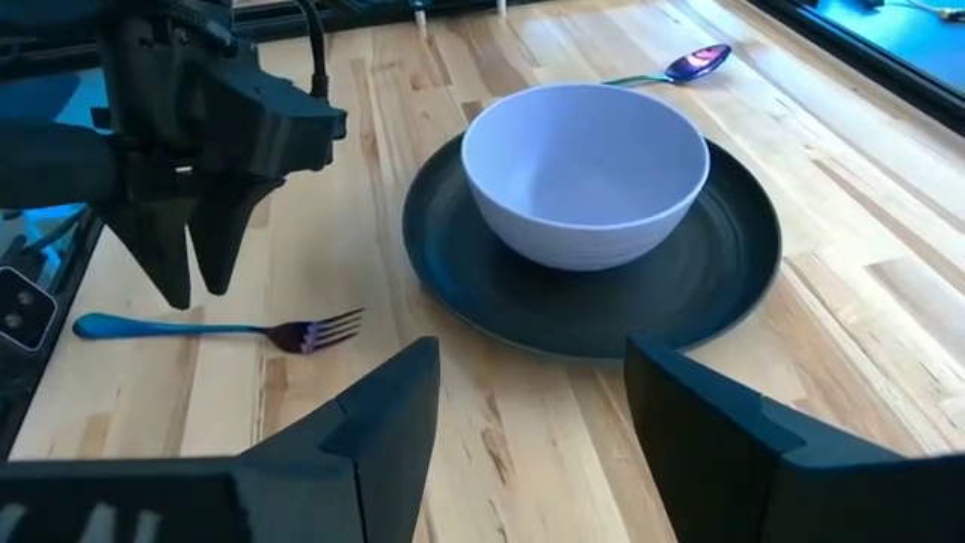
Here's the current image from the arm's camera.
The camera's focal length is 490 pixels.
- What's the along-axis gap between the gripper tips and the bowl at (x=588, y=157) in centimeters?
- ~28.4 cm
- Is the arm lined up on the bowl, give or take 3 cm?
- Nope
